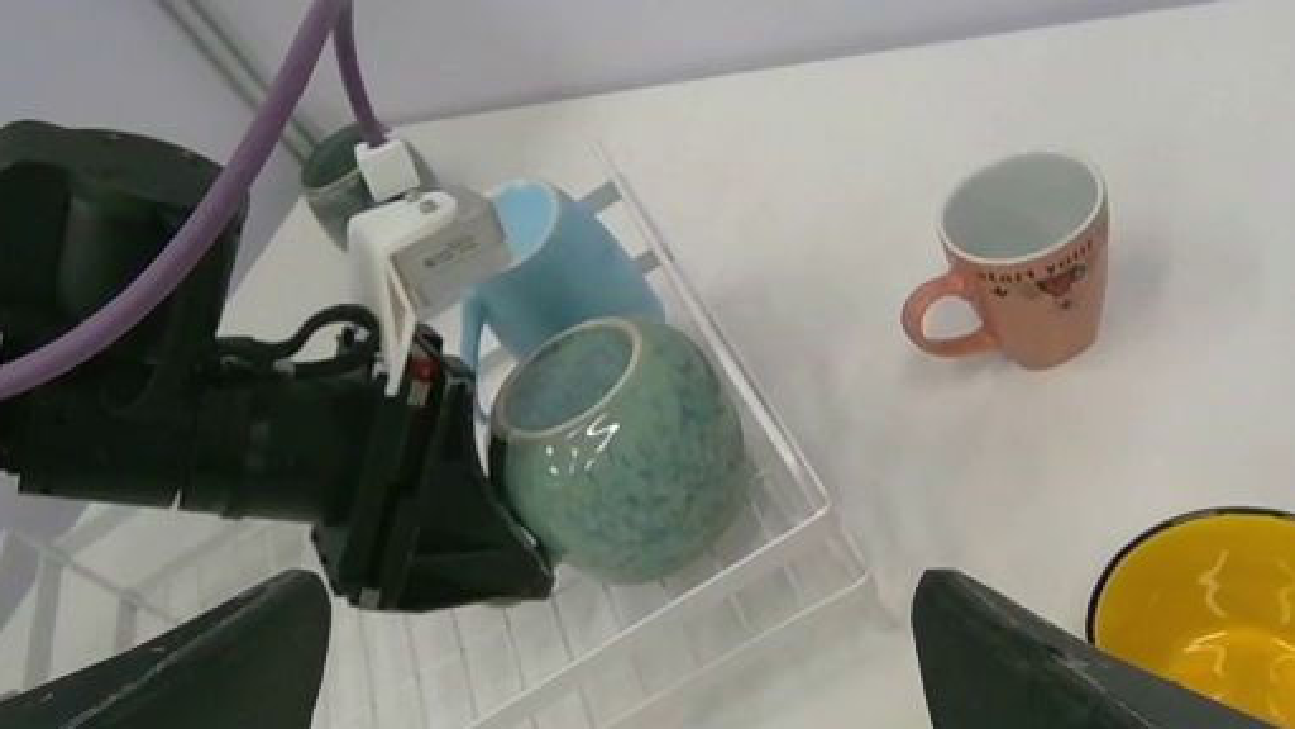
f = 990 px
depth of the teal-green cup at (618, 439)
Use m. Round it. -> 0.37 meters
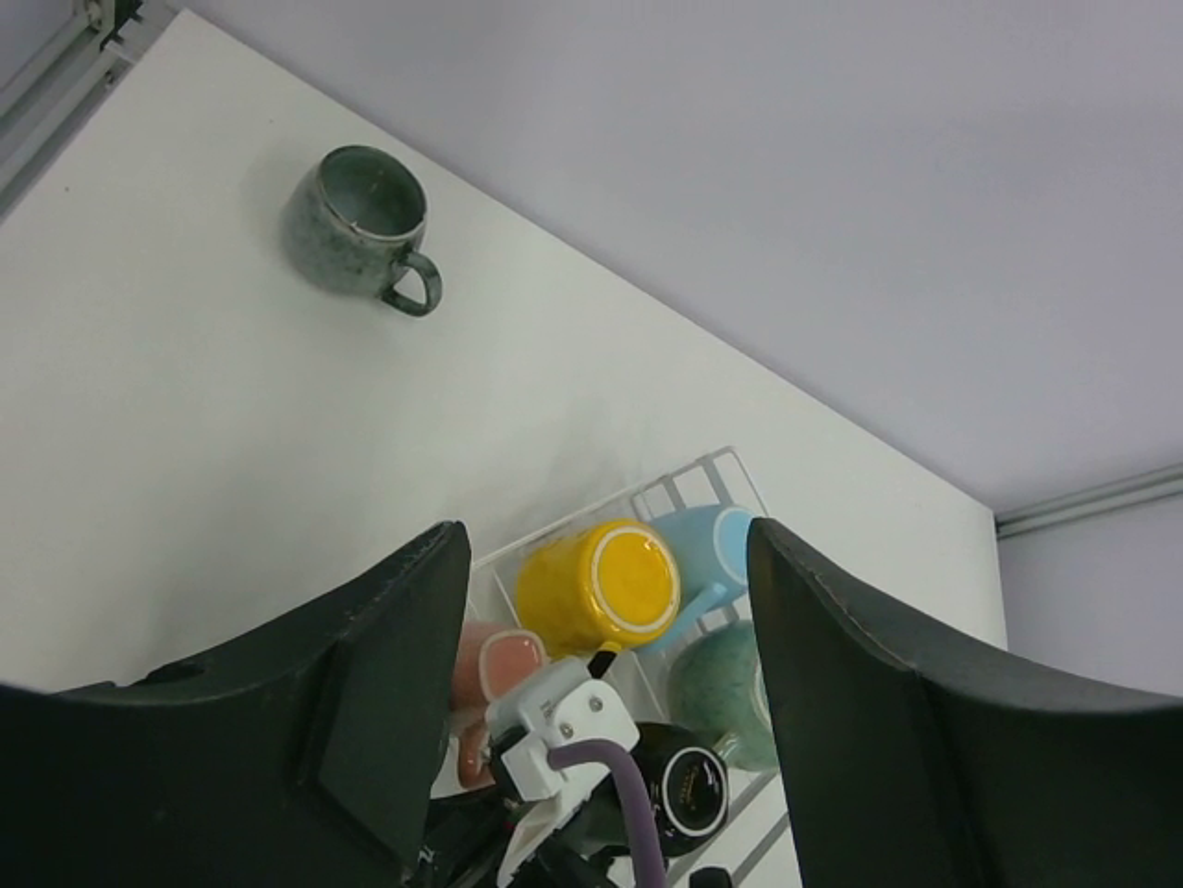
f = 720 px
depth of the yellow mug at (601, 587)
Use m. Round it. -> 0.45 meters
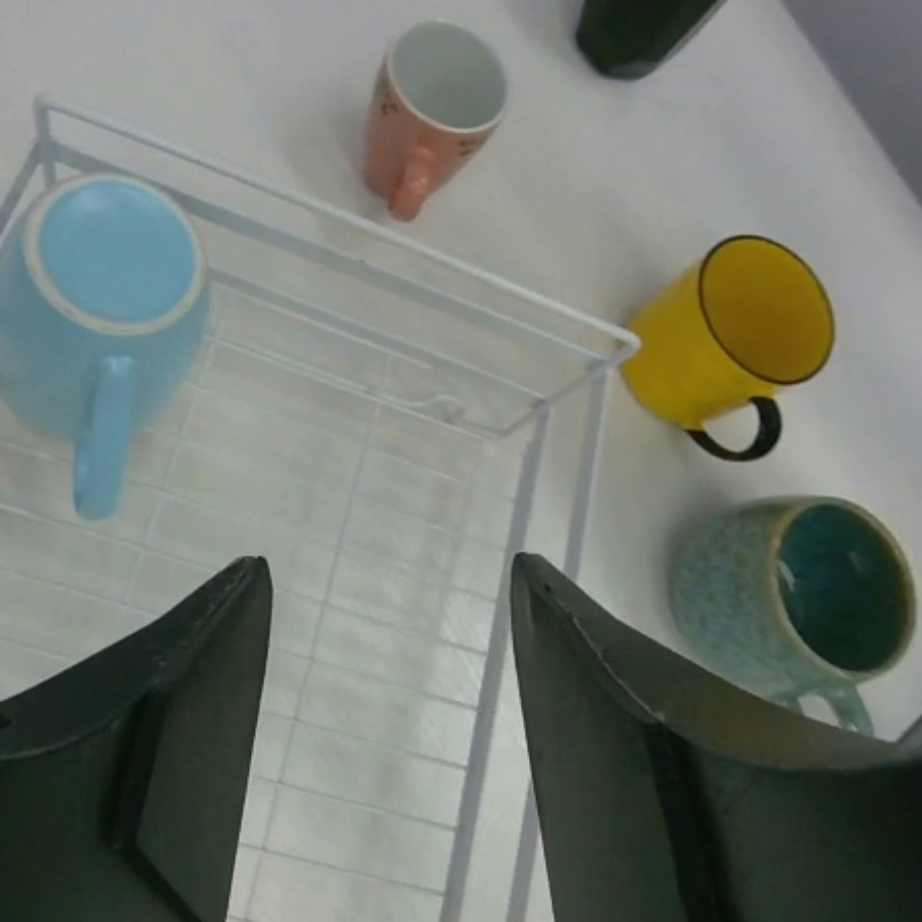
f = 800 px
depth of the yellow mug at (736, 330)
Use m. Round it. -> 0.49 meters
